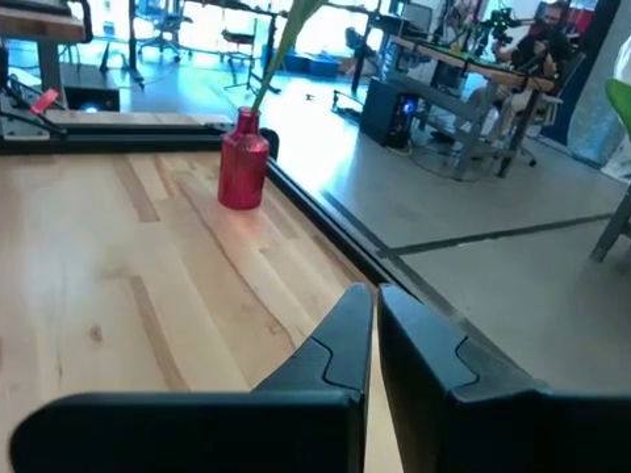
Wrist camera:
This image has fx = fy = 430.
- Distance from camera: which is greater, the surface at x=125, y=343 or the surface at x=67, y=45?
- The surface at x=67, y=45.
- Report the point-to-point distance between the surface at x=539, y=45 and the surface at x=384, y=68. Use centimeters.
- About 130 cm.
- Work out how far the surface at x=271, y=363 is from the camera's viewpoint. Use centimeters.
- About 36 cm.
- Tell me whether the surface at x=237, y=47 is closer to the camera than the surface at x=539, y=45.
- No.
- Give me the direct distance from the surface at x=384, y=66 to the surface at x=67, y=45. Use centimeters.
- About 308 cm.
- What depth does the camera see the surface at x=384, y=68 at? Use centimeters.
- About 385 cm.
